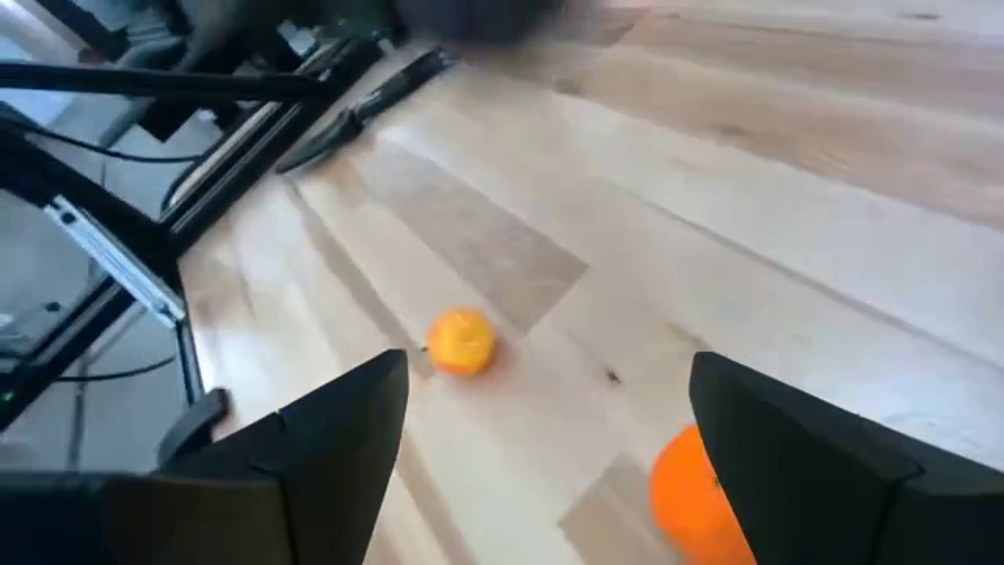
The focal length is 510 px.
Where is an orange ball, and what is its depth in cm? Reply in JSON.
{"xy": [461, 335], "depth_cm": 23.3}
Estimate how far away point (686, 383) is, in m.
0.194
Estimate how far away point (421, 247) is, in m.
0.323
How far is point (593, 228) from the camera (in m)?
0.259
